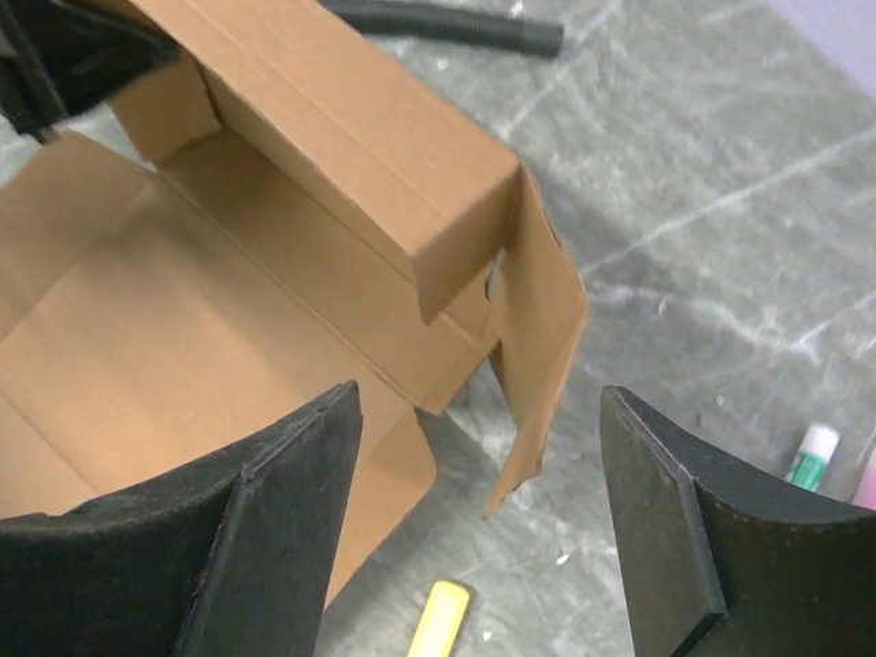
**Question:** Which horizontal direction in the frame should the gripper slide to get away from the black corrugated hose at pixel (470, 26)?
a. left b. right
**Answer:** b. right

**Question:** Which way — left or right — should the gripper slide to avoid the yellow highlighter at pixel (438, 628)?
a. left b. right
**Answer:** b. right

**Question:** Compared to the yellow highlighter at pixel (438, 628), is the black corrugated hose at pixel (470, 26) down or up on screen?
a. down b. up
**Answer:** b. up

